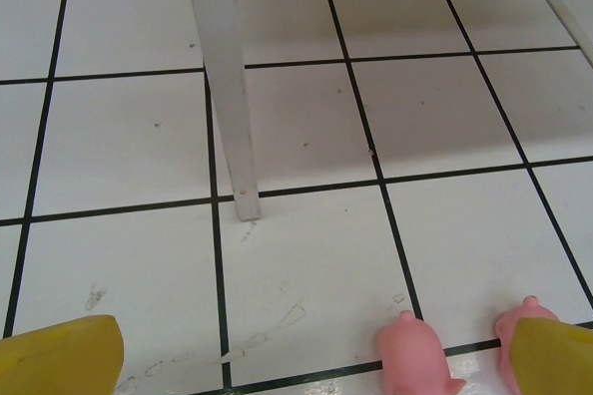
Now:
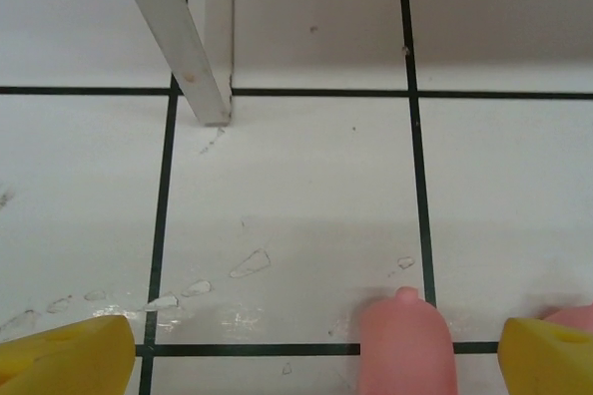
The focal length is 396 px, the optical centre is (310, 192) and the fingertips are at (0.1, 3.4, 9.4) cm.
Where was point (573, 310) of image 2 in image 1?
[512, 311]
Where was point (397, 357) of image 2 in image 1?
[409, 357]
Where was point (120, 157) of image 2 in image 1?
[182, 252]
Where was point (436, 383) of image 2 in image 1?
[436, 371]
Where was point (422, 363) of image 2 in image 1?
[425, 358]
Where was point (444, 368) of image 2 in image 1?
[440, 361]
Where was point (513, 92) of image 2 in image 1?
[445, 171]
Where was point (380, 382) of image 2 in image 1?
[401, 377]
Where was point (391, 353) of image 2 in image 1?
[404, 355]
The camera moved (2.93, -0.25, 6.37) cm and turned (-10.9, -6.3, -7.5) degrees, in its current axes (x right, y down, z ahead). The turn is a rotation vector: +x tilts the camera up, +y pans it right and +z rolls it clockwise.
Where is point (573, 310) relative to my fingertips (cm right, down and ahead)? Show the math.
Match in image 1: (512, 311)
Lens distortion: small
With the camera's turn undone = (512, 311) rotated by (10.9, 6.3, 7.5) degrees = (546, 265)
Shift in y = 265 - 310 = -45 px
Pixels from centre = 265 - 192 = 73 px
Depth = (focal length * move down - pixels from centre * move ahead) / shift = (396 * (-0.25) - 73 * 6.37) / (-45) = (-99 - 465.01) / (-45) = -564.01 / (-45) = 12.5 cm
Right of the camera = (x - centre x) * depth / focal length = (573 - 310) * 12.5 / 396 = 8.3 cm
Down from the camera = (y - centre y) * depth / focal length = (310 - 192) * 12.5 / 396 = 3.7 cm
From the fingertips = (right, down, depth) - fingertips = (8.3, 3.7, 12.5) - (0.1, 3.4, 9.4) = (8.2, 0.3, 3.1) cm
Between the fingers? no
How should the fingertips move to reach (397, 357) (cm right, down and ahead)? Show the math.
Match in image 1: (409, 357)
Lens distortion: small
With the camera's turn undone = (409, 357) rotated by (10.9, 6.3, 7.5) degrees = (432, 291)
Shift in y = 291 - 357 = -66 px
Pixels from centre = 291 - 192 = 99 px
Depth = (focal length * move down - pixels from centre * move ahead) / shift = (396 * (-0.25) - 99 * 6.37) / (-66) = (-99 - 630.63) / (-66) = -729.63 / (-66) = 11.1 cm
Right of the camera = (x - centre x) * depth / focal length = (397 - 310) * 11.1 / 396 = 2.4 cm
Down from the camera = (y - centre y) * depth / focal length = (357 - 192) * 11.1 / 396 = 4.6 cm
From the fingertips = (right, down, depth) - fingertips = (2.4, 4.6, 11.1) - (0.1, 3.4, 9.4) = (2.3, 1.2, 1.7) cm
Between the fingers? no
